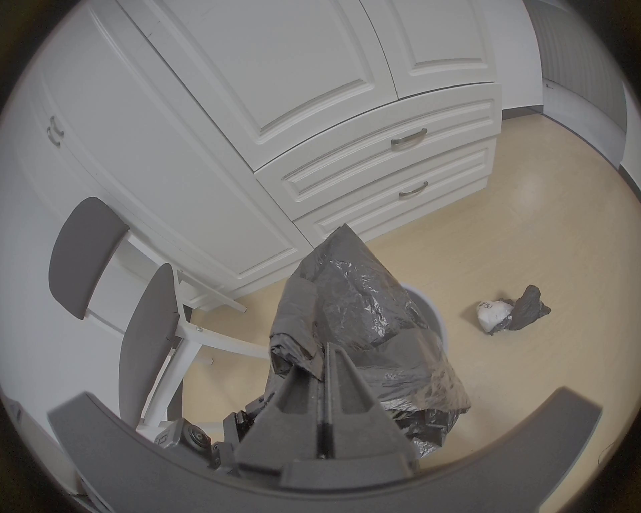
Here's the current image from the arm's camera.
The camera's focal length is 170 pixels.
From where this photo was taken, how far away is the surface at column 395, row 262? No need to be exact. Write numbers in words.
fifty-eight centimetres
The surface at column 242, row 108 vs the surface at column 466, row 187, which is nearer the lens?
the surface at column 242, row 108
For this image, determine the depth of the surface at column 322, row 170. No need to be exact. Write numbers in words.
forty-one centimetres
